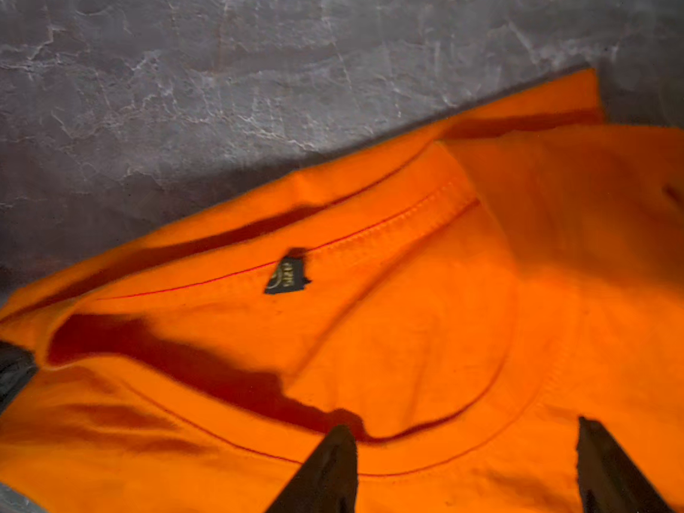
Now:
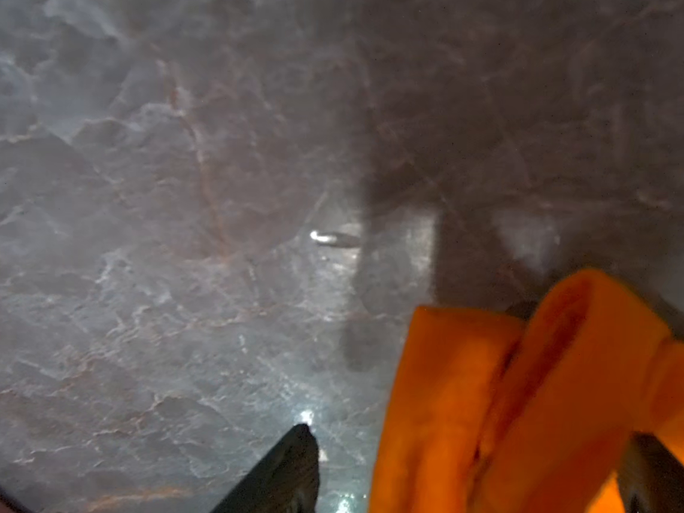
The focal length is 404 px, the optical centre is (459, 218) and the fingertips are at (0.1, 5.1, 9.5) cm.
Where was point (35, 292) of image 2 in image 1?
[90, 65]
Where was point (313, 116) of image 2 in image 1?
[292, 2]
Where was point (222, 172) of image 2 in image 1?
[234, 19]
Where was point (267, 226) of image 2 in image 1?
[246, 60]
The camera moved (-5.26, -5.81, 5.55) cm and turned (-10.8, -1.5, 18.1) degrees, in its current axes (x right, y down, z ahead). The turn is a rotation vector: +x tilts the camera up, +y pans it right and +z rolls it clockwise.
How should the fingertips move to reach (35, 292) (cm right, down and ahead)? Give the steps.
Match in image 1: (90, 65)
Lens distortion: small, but non-square pixels can throw off triangulation
Depth by eye ≈ 10.7 cm
Right of the camera ≈ -11.3 cm
Down from the camera ≈ 1.8 cm
Offset = (right, down, depth) − fingertips = (-11.3, 1.8, 10.7) − (0.1, 5.1, 9.5) = (-11.4, -3.3, 1.2) cm
Between the fingers? no
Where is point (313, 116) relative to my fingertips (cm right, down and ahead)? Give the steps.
Match in image 1: (292, 2)
Lens distortion: small, but non-square pixels can throw off triangulation
Depth by eye ≈ 7.7 cm
Right of the camera = (x − centre x) × depth ÷ focal length = (313 − 459) × 7.7 ÷ 404 = -2.8 cm
Down from the camera = (y − centre y) × depth ÷ focal length = (116 − 218) × 7.7 ÷ 404 = -1.9 cm
Offset = (right, down, depth) − fingertips = (-2.8, -1.9, 7.7) − (0.1, 5.1, 9.5) = (-2.9, -7.0, -1.8) cm
Between the fingers? no
